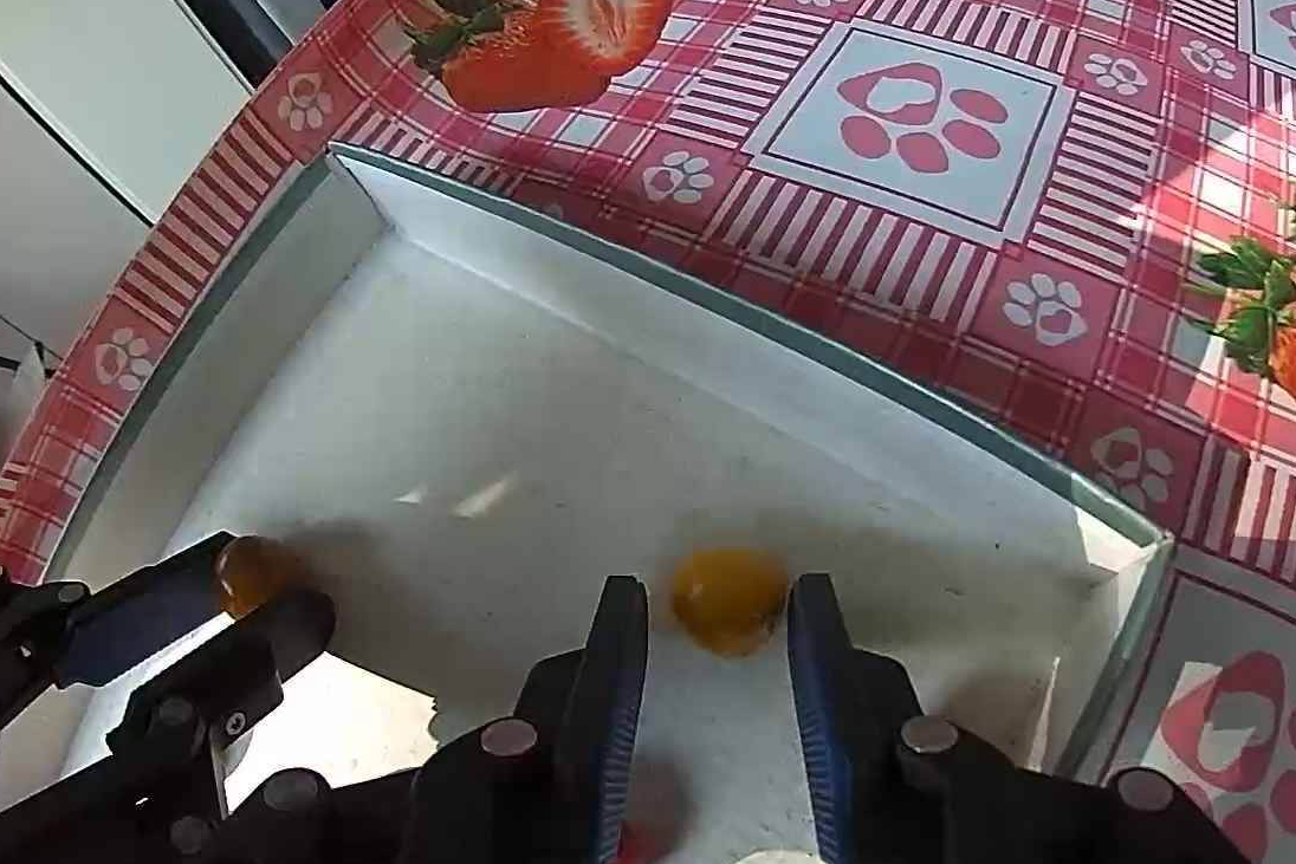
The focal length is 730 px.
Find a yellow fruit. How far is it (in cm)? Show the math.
Position in the image: (727, 593)
Edges: (722, 654), (734, 546)
Size in pixels = √((734 − 722)² + (654 − 546)²) = 109 px
Actual size ≈ 1.9 cm
Distance from the camera = focal length × actual size / size in pixels = 730 × 1.9 / 109 = 12.7 cm
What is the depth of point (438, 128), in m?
0.206
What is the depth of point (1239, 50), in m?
0.171
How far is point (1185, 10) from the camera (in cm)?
18.1
